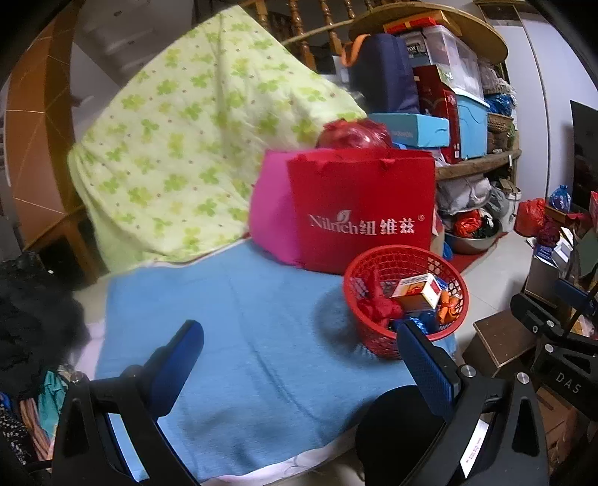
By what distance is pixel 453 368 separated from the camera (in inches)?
2.55

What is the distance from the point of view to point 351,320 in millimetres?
497

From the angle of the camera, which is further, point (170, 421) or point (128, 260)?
point (128, 260)

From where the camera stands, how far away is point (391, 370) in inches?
15.04

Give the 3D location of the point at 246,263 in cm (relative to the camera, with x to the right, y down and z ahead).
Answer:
(-19.1, 2.3, 82.3)

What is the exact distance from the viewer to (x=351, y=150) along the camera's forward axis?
0.551 metres

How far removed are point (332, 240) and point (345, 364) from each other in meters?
0.300

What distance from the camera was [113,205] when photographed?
850 millimetres

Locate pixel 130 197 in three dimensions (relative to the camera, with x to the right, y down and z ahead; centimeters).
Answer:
(-85.8, -30.4, 91.6)

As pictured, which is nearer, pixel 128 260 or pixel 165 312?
pixel 165 312

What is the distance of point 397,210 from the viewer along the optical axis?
452 millimetres

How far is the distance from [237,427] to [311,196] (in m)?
0.512

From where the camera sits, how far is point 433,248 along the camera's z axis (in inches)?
38.88

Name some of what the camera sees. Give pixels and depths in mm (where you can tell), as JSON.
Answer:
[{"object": "green patterned quilt", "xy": [194, 142], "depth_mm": 993}, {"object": "blue cloth", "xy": [239, 321], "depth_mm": 552}, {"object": "pink cushion", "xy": [269, 213], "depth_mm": 726}, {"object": "red mesh basket", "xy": [373, 336]}, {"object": "red paper bag", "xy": [358, 217], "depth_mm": 487}]

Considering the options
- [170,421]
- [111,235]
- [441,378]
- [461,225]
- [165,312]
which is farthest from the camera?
[461,225]

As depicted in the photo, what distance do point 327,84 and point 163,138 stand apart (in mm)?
838

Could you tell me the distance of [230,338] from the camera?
1.663 feet

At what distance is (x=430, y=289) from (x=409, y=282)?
0.163 feet
